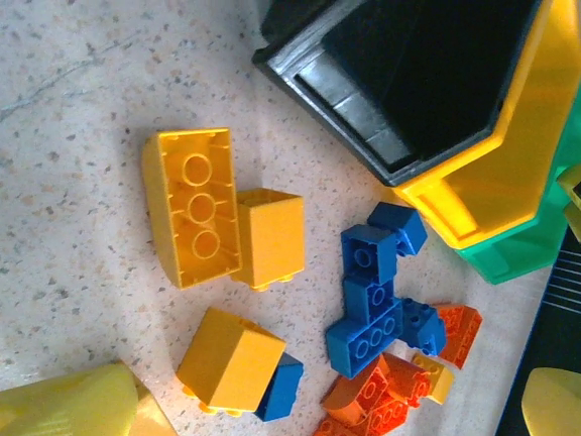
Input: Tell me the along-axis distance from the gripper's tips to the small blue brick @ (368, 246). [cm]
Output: Approximately 16.0 centimeters.
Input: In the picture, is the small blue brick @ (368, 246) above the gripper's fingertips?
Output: Yes.
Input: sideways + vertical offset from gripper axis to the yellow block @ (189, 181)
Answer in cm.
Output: To line the gripper up with the yellow block @ (189, 181) in its own frame, it should move 5.7 centimeters to the left and 2.2 centimeters up.
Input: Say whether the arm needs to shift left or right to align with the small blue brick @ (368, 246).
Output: Going by the photo, right.
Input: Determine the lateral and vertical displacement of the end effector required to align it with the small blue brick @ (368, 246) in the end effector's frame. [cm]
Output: Shift 2.6 centimeters to the right and 4.7 centimeters down.
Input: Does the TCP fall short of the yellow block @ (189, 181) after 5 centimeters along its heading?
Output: Yes.
